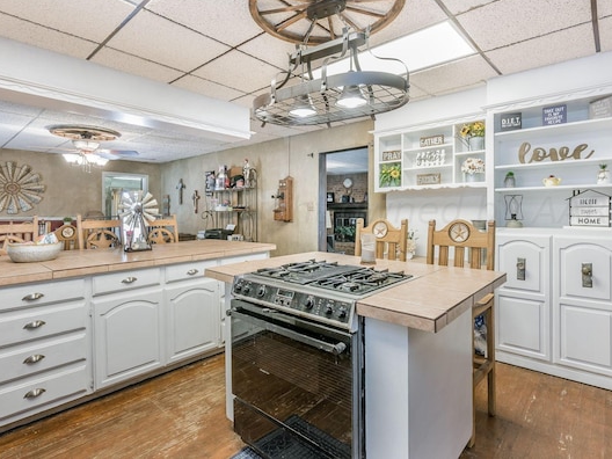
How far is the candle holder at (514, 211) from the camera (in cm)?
320.7
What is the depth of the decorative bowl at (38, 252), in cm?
234.2
